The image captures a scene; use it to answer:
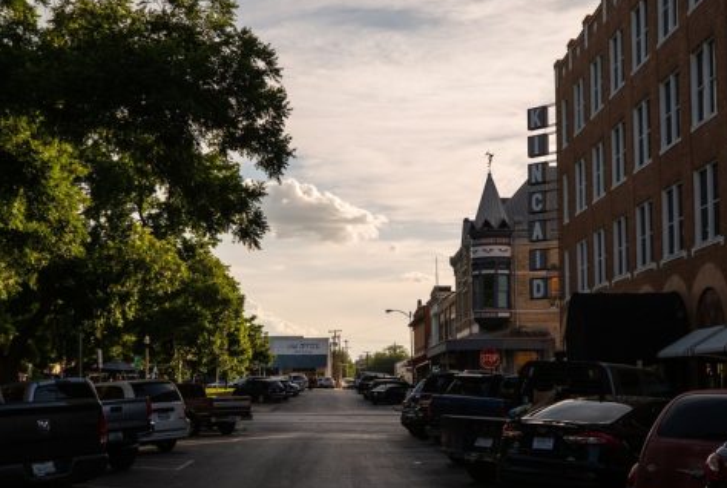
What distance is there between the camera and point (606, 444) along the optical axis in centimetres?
1318

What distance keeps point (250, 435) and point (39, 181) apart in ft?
43.7

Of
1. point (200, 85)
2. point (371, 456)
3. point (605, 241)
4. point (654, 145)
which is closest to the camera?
point (200, 85)

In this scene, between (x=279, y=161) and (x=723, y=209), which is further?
(x=723, y=209)

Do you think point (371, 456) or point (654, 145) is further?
point (654, 145)

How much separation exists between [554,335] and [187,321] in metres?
27.8

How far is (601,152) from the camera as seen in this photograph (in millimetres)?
41928

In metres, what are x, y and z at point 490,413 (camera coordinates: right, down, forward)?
(2.56, 3.43, 22.68)

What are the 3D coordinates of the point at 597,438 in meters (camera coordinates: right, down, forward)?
(2.75, 2.28, 13.23)

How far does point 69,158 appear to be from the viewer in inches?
980

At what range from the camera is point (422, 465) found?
859 inches

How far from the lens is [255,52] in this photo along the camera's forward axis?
840 inches

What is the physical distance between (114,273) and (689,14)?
60.2ft

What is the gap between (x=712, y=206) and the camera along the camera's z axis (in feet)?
99.3

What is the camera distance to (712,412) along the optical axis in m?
10.4

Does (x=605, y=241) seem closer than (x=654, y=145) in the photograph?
No

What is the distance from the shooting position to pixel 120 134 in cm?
2173

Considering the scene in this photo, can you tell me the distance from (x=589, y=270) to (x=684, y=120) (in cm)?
1273

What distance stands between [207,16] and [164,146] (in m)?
3.11

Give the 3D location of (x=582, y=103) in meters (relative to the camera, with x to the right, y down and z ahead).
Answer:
(8.76, -5.62, 45.64)

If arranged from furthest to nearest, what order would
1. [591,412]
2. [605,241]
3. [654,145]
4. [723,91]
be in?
1. [605,241]
2. [654,145]
3. [723,91]
4. [591,412]

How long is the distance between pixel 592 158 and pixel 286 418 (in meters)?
16.7

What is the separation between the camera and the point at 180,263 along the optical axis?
38245 mm
